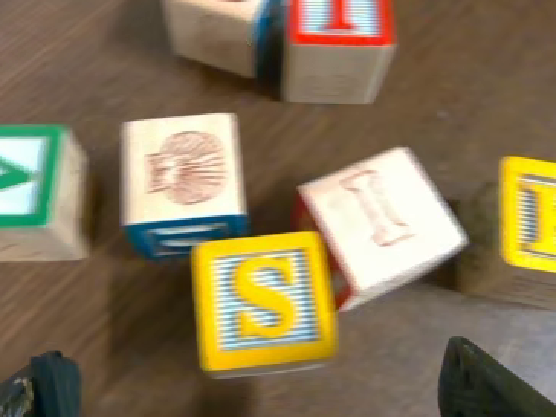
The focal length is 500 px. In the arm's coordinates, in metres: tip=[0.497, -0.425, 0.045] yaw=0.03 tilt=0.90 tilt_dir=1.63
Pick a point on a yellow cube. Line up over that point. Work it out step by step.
Yellow cube: at (263, 294)
Going straight down, the gripper lands at: (240, 385)
Error right in the image ≈ 0.006 m
Error up in the image ≈ 0.020 m
Image right, in the arm's axes = (cos(yaw), sin(yaw)) = (cos(0.03), sin(0.03)) = (1.000, 0.030)
Image up, in the arm's axes = (-sin(yaw), cos(yaw)) = (-0.030, 1.000)
Move = error right × image right + error up × image up = 0.006 × (1.000, 0.030) + 0.020 × (-0.030, 1.000) = (0.005, 0.020) m
Target = tip + move = (0.497, -0.425) + (0.005, 0.020) = (0.502, -0.405) m
Length of the move = √(0.005² + 0.020²) = 0.021 m
Lined up to begin with (within 0.02 m)? 0.021 ≥ 0.02, so no
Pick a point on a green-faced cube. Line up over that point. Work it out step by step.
Green-faced cube: at (12, 202)
Going straight down, the gripper lands at: (240, 385)
Error right in the image ≈ -0.059 m
Error up in the image ≈ 0.043 m
Image right, in the arm's axes = (cos(yaw), sin(yaw)) = (cos(0.03), sin(0.03)) = (1.000, 0.030)
Image up, in the arm's axes = (-sin(yaw), cos(yaw)) = (-0.030, 1.000)
Move = error right × image right + error up × image up = -0.059 × (1.000, 0.030) + 0.043 × (-0.030, 1.000) = (-0.060, 0.041) m
Target = tip + move = (0.497, -0.425) + (-0.060, 0.041) = (0.437, -0.384) m
Length of the move = √((-0.060)² + 0.041²) = 0.073 m
Lined up to begin with (within 0.02 m)? 0.073 ≥ 0.02, so no
